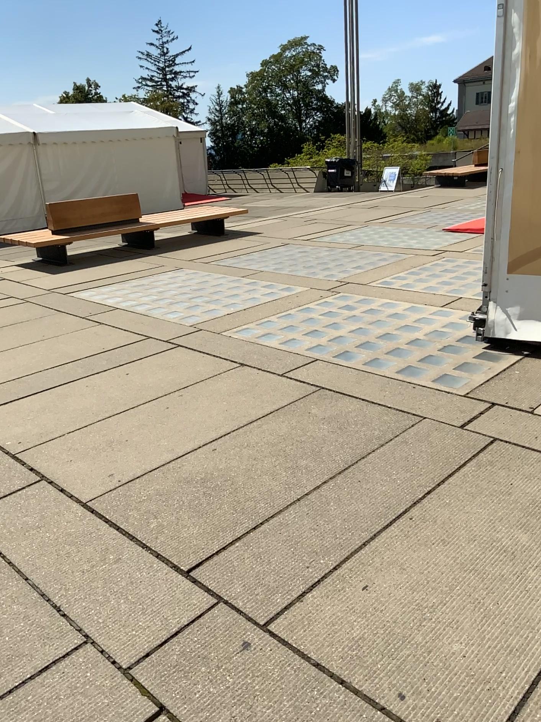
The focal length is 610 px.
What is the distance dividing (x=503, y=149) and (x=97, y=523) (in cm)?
330

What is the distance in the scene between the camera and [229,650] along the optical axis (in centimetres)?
193

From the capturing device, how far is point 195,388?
13.4 ft

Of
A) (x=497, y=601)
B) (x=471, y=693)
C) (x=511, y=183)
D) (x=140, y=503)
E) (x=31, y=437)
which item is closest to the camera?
(x=471, y=693)

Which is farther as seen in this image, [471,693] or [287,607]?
[287,607]

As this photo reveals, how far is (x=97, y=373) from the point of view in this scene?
14.8 feet

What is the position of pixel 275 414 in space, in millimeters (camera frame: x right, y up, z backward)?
(31, -316, -3635)

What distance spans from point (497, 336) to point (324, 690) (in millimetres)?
3137

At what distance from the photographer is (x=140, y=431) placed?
349cm

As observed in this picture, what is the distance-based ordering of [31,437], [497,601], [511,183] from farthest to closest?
1. [511,183]
2. [31,437]
3. [497,601]

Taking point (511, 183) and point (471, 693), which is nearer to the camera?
point (471, 693)

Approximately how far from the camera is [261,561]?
7.69 ft

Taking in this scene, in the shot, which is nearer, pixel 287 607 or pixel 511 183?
pixel 287 607

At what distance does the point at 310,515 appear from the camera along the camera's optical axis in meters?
2.61

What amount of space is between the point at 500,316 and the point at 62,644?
3.43 metres

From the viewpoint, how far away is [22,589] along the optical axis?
2253 millimetres

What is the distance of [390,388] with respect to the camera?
12.9 feet

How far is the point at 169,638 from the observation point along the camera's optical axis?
2.00 m

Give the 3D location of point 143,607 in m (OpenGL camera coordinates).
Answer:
(-0.44, -0.86, -2.14)

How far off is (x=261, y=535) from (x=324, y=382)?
5.85 ft

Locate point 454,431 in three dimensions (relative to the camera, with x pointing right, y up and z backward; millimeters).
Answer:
(984, -378, -3288)

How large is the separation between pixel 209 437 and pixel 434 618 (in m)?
1.67

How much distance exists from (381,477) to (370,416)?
69 cm
